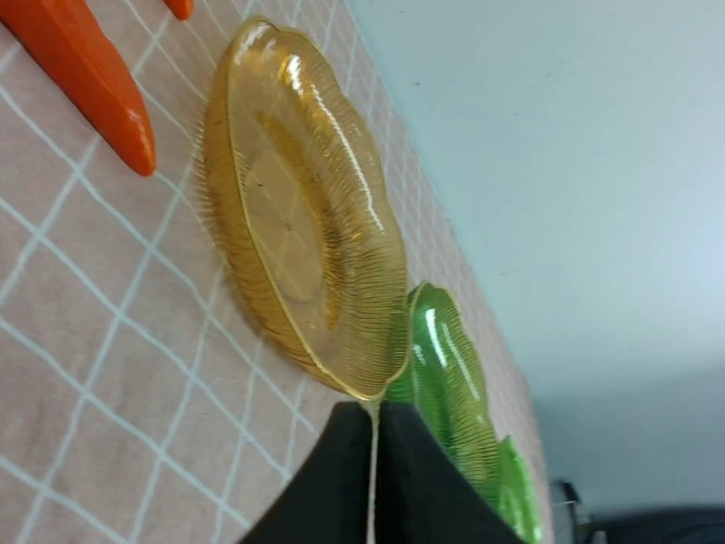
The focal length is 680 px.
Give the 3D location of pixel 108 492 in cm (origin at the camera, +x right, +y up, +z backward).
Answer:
(-9.6, -8.3, -25.9)

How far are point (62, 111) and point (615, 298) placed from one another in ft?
2.90

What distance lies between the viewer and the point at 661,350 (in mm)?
1078

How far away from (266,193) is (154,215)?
0.12 m

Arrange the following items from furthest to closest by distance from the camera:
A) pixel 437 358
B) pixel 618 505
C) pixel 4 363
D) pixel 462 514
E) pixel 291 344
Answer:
pixel 618 505 > pixel 437 358 > pixel 291 344 > pixel 4 363 > pixel 462 514

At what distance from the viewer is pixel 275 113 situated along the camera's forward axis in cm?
47.3

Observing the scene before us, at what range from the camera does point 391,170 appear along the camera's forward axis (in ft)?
2.45

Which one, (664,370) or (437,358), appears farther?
(664,370)

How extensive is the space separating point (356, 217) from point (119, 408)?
0.29 m

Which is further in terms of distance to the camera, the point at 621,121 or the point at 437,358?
the point at 621,121

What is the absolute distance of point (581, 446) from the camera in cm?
127.9

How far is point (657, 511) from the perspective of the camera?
141.3cm

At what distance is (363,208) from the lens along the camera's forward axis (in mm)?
530

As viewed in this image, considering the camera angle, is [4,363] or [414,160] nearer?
[4,363]

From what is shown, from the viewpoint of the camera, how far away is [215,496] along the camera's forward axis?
0.32m

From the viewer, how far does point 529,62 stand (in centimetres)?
77.0

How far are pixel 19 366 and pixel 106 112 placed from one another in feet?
0.39

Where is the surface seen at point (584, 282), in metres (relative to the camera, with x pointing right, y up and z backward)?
(0.322, -0.015, -0.989)

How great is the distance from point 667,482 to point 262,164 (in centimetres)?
121.0

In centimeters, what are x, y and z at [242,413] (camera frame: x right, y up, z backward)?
(-6.2, -7.4, -35.4)

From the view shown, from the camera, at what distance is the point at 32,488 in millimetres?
229

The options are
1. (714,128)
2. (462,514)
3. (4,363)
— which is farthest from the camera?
(714,128)

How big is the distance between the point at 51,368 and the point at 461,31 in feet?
2.04
